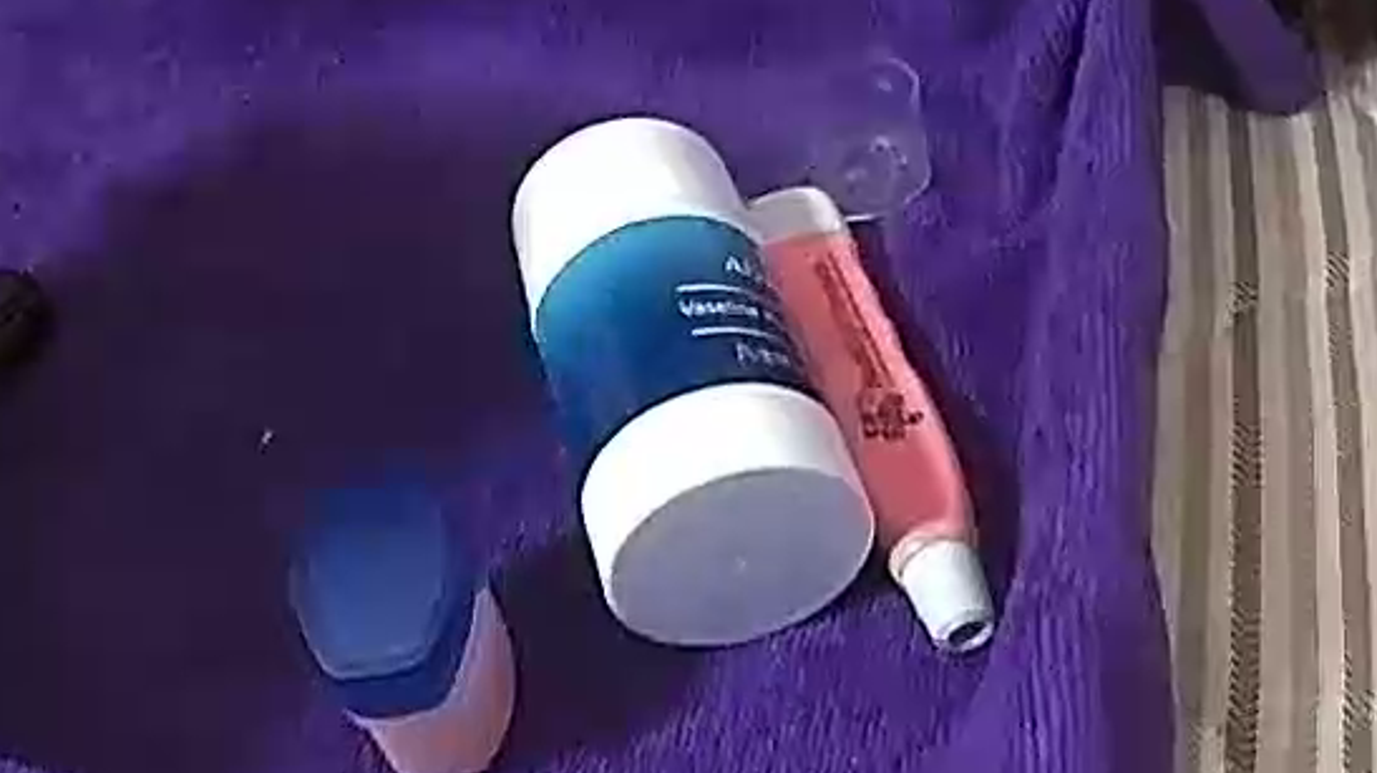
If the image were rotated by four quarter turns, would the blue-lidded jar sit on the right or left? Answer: left
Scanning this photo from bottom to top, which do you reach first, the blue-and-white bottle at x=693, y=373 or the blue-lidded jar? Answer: the blue-lidded jar
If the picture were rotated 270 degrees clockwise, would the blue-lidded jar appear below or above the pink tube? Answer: below
